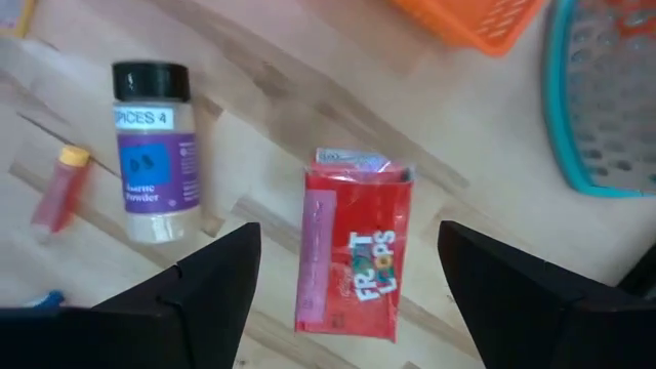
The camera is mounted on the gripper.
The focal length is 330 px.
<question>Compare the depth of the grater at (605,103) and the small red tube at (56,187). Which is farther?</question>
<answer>The small red tube</answer>
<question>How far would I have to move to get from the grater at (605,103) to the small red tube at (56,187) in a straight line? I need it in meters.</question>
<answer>Roughly 0.365 m</answer>
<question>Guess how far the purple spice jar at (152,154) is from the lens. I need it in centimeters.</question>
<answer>Roughly 19.7 cm</answer>
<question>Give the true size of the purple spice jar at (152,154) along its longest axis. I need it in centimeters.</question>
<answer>Roughly 11.0 cm</answer>
